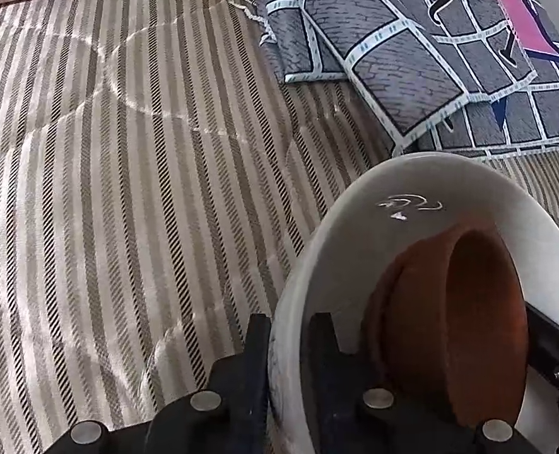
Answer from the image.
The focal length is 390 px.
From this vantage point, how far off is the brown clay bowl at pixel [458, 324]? 12.0 cm
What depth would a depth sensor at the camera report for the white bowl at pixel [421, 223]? 12.6 cm
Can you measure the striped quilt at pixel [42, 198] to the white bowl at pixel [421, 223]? 14.1 cm
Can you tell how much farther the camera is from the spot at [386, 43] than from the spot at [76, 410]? 3.8 cm
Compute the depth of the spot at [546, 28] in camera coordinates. 23.6 cm
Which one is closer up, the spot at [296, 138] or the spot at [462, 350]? The spot at [462, 350]
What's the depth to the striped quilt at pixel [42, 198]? 13.1 cm
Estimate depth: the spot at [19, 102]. 14.3 cm
